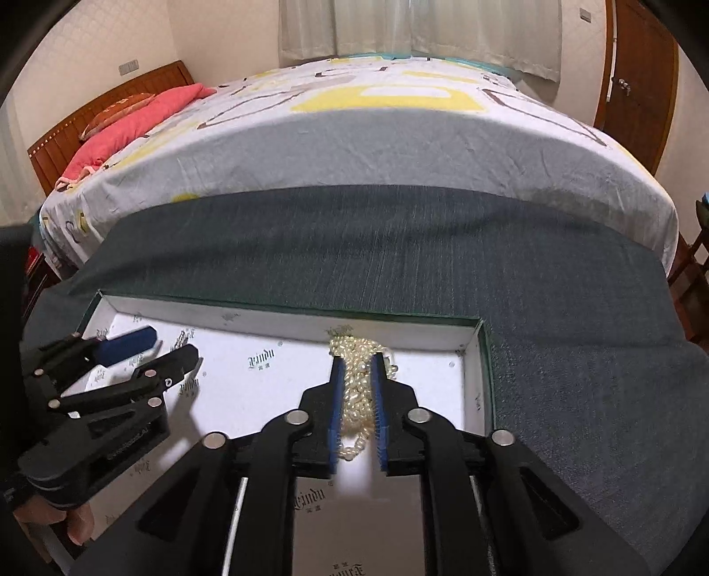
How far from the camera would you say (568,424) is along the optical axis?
0.391 ft

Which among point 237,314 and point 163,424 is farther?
point 237,314

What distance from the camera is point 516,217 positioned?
246 mm

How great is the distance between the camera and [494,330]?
169mm

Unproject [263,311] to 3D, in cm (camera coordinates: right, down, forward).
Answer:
(-5.6, 0.9, 15.6)

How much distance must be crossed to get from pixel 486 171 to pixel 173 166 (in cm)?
47.3

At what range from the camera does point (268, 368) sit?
0.16 m

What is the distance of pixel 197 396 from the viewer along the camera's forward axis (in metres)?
0.15

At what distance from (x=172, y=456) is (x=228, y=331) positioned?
10.0 centimetres

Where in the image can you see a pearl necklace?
(357, 389)

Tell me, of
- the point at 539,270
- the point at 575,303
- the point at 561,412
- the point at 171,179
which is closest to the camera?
the point at 561,412

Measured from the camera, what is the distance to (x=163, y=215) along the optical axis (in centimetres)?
33.3

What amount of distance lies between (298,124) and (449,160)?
0.607 ft

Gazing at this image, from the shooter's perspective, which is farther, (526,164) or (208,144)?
(208,144)

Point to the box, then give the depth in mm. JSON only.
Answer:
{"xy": [486, 368], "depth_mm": 118}

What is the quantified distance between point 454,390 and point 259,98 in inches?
27.60

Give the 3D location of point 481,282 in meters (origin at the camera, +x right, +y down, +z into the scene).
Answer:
(0.097, -0.012, 0.198)

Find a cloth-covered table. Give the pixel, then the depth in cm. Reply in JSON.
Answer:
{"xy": [576, 354], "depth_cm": 14.8}

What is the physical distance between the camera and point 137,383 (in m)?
0.10

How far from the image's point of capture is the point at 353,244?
23.6 centimetres
